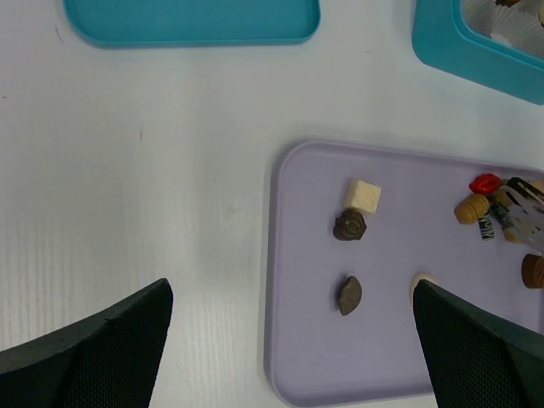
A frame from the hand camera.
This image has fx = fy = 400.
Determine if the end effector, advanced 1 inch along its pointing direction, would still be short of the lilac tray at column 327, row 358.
yes
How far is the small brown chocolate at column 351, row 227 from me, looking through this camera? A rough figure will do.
13 inches
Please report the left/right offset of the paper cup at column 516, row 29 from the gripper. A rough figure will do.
right 8 inches
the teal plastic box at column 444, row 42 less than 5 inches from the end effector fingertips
no
